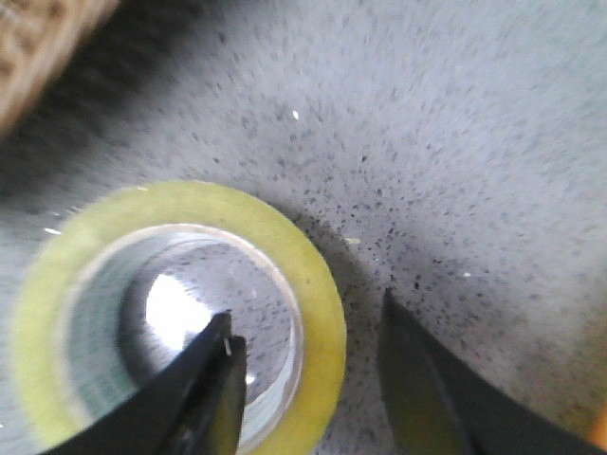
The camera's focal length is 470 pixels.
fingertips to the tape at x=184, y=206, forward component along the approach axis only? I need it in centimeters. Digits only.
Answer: 4.9
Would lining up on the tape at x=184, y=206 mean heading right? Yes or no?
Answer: No
